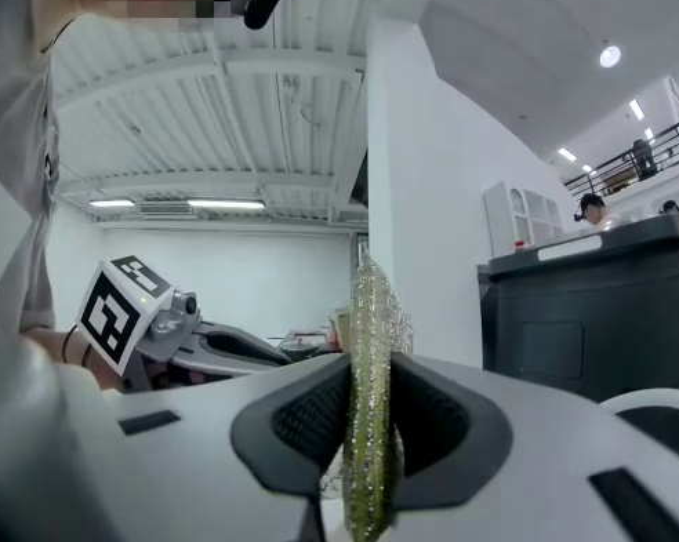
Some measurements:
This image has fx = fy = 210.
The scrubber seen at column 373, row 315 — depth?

about 10 centimetres

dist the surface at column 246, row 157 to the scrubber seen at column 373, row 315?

about 290 centimetres

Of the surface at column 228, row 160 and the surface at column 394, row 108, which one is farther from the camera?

the surface at column 228, row 160

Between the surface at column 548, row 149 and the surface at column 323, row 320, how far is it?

about 690 centimetres

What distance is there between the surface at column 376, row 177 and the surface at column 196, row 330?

about 57 centimetres

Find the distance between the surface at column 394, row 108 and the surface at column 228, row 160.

about 264 centimetres

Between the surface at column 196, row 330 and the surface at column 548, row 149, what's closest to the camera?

the surface at column 196, row 330

